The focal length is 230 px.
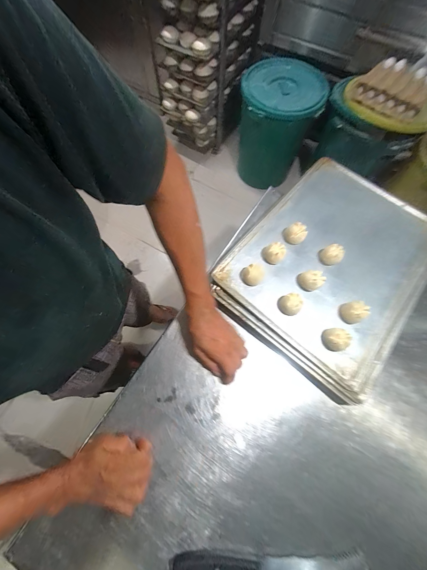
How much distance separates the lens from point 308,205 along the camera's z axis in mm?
530

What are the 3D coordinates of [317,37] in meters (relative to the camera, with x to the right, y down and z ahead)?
(0.503, -1.192, 1.099)

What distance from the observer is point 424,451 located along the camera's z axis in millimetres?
404

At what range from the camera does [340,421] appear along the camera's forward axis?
41.8 centimetres

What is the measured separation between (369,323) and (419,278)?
157mm

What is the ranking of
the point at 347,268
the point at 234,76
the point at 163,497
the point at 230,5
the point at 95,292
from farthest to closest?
the point at 234,76, the point at 230,5, the point at 347,268, the point at 163,497, the point at 95,292

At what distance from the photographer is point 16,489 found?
0.971 feet

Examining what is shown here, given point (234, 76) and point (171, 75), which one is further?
point (234, 76)

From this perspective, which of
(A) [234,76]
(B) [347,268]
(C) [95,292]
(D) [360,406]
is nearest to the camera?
(C) [95,292]

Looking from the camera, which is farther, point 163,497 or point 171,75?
point 171,75

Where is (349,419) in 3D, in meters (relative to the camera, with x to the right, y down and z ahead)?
(0.248, 0.245, 0.419)

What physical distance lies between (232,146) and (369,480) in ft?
5.70

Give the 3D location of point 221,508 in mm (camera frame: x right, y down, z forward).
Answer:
(13, 357, 367)

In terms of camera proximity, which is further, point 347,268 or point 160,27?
point 160,27

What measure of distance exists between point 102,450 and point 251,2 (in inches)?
74.27

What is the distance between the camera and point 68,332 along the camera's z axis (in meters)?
0.30

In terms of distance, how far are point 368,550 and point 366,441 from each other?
15.0 centimetres

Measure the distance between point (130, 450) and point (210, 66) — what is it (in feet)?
5.22

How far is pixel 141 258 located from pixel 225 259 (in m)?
1.02

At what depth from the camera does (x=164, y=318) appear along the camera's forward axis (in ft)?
3.96

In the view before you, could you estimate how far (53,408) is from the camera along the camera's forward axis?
1151 millimetres

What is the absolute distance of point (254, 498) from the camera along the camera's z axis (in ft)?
1.23

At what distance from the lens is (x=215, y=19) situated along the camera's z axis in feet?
3.27
